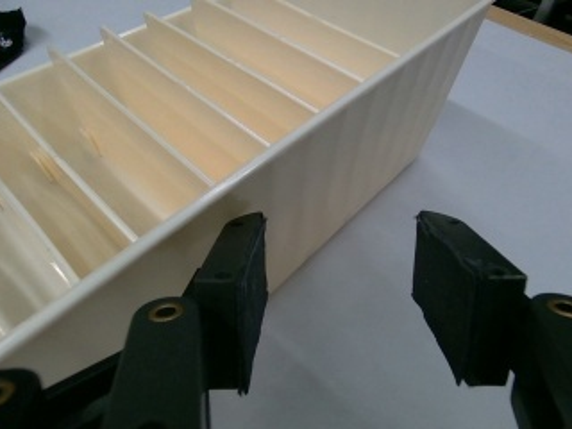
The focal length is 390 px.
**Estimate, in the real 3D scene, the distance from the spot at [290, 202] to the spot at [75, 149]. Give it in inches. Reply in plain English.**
Best guess: 6.0 in.

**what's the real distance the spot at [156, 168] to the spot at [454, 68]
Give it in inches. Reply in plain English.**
~5.2 in

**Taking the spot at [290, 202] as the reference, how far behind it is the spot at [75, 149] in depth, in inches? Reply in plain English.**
4.1 in more distance.

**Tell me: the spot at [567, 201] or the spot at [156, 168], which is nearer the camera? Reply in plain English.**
The spot at [156, 168] sits closer.

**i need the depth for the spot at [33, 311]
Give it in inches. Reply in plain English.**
I'd say 6.3 in.

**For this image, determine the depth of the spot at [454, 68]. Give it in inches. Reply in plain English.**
Close to 6.4 in.

